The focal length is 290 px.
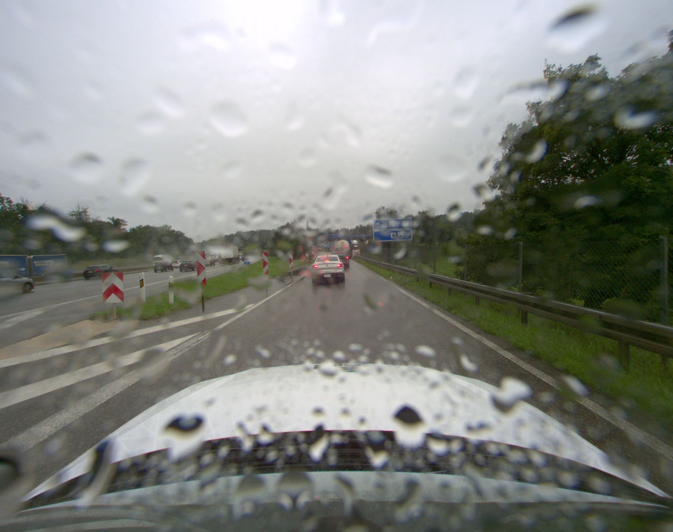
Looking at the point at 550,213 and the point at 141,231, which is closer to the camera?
the point at 141,231

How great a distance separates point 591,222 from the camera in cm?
788

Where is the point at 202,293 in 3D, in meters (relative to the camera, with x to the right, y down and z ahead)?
(-5.78, 1.13, 12.50)

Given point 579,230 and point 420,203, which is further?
point 420,203

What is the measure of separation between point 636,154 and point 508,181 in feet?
10.3

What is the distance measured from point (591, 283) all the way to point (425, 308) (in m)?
3.71

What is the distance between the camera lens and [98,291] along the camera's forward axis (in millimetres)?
7104

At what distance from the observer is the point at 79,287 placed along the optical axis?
686 centimetres

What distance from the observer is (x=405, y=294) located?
1052cm

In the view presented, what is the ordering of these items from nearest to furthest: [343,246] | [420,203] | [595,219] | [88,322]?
[88,322]
[595,219]
[420,203]
[343,246]

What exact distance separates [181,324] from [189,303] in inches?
123

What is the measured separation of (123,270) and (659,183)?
41.9 feet

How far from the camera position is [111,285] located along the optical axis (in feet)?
23.6

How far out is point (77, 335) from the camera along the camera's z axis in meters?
6.35

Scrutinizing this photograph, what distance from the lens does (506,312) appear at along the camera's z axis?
261 inches

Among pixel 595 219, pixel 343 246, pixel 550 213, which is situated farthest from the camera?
pixel 343 246

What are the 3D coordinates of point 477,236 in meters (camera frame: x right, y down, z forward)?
(4.69, -1.00, 9.75)

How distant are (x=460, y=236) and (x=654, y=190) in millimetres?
4512

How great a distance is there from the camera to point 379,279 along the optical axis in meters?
16.1

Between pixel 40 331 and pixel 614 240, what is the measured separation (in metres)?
13.1

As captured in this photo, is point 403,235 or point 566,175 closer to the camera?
point 566,175

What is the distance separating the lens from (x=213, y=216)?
8534 mm

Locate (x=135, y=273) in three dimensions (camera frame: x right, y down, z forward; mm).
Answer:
(-5173, 195, 7432)
